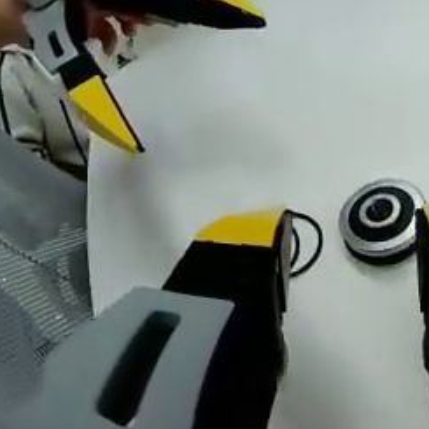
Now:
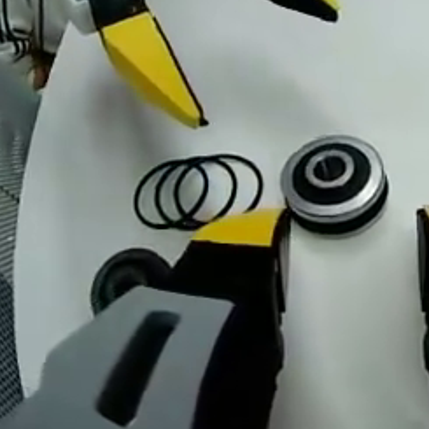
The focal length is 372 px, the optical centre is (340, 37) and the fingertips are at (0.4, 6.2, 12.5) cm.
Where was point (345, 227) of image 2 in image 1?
[395, 258]
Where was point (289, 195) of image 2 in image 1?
[347, 236]
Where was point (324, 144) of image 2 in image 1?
[372, 189]
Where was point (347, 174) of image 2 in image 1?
[395, 213]
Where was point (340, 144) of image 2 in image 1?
[385, 187]
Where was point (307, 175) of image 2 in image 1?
[361, 219]
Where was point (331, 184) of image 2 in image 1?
[383, 223]
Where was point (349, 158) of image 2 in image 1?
[395, 198]
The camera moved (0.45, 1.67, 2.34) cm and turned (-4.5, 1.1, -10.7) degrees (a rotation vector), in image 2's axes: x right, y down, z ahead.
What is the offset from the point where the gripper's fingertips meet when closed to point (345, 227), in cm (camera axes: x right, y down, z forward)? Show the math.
Match in image 1: (395, 258)
Lens distortion: too large to triangulate
Depth ≈ 13.1 cm
Right of the camera ≈ 0.2 cm
Down from the camera ≈ 7.4 cm
From the fingertips = (right, down, depth) − fingertips = (0.2, 7.4, 13.1) − (0.4, 6.2, 12.5) = (-0.2, 1.2, 0.6) cm
Would the fingertips close on that exact spot? maybe
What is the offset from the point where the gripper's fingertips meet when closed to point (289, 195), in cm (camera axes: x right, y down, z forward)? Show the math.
Match in image 1: (347, 236)
Lens distortion: noticeable, but triangulation still works here
Corrected for the turn = (347, 236) rotated by (4.5, -1.1, 10.7) degrees = (307, 197)
Disparity in x = 307 − 289 = 18 px
Pixels from centre = 307 − 340 = -33 px
Depth = (focal length × move right − pixels from centre × move ahead) ÷ disparity = (372 × 0.45 − (-33) × 2.34) ÷ 18 = (167.4 − (-77.22)) ÷ 18 = 244.62 ÷ 18 = 13.6 cm
Right of the camera ≈ -2.0 cm
Down from the camera ≈ 6.2 cm
From the fingertips = (right, down, depth) − fingertips = (-2.0, 6.2, 13.6) − (0.4, 6.2, 12.5) = (-2.4, 0.0, 1.1) cm
Would the fingertips close on that exact spot? maybe
